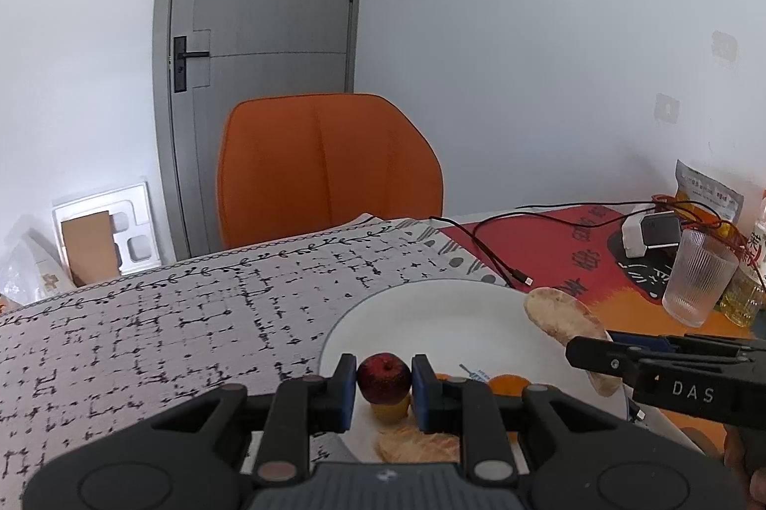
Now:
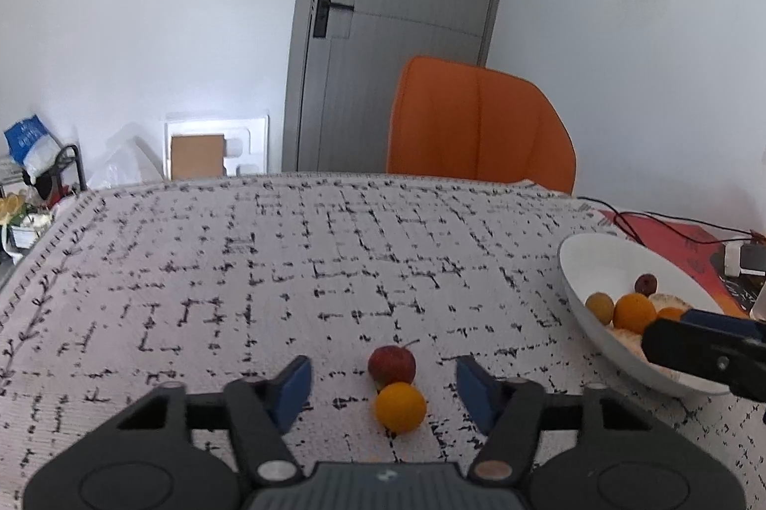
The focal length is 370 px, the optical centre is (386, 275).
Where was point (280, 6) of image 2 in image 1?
[139, 68]
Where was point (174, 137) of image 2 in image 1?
[63, 222]
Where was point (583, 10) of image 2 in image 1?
[439, 2]
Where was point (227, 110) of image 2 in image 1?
[107, 185]
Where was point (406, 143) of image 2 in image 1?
[235, 204]
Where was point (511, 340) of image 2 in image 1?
hidden
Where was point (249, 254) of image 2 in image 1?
[50, 395]
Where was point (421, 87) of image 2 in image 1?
[244, 137]
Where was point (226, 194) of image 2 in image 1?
[46, 322]
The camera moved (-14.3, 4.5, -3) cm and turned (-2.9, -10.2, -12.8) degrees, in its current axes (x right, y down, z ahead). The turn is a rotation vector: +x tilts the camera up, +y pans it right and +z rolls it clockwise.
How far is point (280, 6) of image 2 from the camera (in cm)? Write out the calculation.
In image 1: (139, 68)
Lens distortion: too large to triangulate
Estimated depth ~ 116.0 cm
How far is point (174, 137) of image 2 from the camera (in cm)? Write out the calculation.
In image 1: (63, 222)
Lens distortion: too large to triangulate
Estimated depth ~ 131.0 cm
